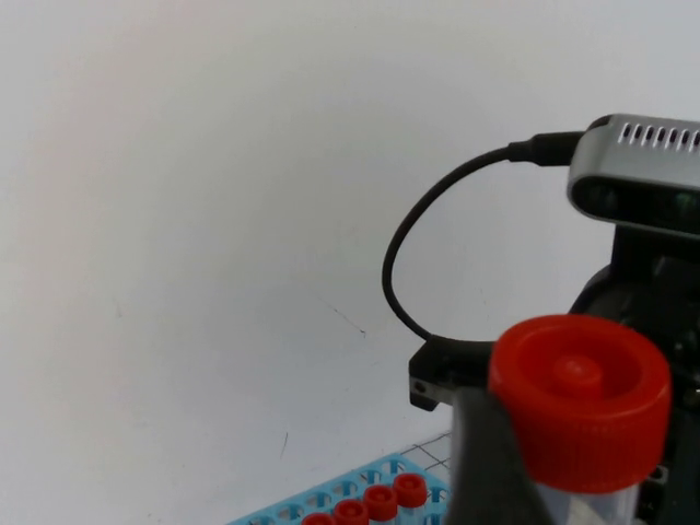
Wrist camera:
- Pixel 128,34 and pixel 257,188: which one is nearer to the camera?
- pixel 128,34
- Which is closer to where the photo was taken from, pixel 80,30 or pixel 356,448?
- pixel 80,30
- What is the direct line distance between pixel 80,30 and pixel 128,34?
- 3.5cm
